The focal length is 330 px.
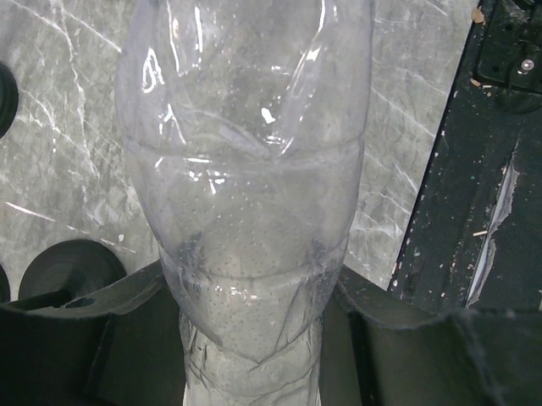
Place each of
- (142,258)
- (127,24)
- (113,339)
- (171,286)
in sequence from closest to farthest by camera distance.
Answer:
(113,339)
(171,286)
(142,258)
(127,24)

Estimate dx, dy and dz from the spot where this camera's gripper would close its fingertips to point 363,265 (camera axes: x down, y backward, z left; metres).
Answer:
(0.036, -0.148, -0.090)

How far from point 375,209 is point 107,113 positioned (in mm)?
287

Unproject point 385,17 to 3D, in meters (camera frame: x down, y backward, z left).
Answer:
(-0.181, -0.316, -0.112)

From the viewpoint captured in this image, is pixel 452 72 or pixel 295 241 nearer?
pixel 295 241

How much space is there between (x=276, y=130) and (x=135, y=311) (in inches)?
2.09

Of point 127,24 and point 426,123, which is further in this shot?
point 127,24

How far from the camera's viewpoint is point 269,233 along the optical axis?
0.07 metres

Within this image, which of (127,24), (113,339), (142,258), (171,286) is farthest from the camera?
(127,24)

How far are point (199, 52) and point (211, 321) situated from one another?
61 mm

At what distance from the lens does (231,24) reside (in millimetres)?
65

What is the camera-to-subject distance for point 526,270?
0.906ft

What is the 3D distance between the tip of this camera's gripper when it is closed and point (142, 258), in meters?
0.21

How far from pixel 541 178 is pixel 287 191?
0.31 m

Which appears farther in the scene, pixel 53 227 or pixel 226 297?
pixel 53 227

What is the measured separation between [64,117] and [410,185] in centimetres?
35.6

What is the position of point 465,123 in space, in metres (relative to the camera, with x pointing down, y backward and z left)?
(-0.074, -0.297, -0.177)

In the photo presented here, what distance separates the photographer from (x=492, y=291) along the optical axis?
27.8 cm

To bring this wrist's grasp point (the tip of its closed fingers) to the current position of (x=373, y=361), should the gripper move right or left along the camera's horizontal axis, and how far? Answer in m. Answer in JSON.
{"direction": "right", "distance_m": 0.023}

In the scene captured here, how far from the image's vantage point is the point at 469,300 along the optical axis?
0.914 feet

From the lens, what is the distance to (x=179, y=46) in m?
0.07

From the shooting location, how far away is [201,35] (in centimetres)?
6.5

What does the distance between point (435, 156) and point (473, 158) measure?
0.106 ft

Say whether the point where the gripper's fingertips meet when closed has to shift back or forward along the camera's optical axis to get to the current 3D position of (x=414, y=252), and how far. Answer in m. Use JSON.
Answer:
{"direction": "forward", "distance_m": 0.143}

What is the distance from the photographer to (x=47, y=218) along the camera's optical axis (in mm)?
340

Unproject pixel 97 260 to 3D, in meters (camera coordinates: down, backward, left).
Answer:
(0.054, -0.316, 0.165)

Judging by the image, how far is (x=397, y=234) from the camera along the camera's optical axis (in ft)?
0.97
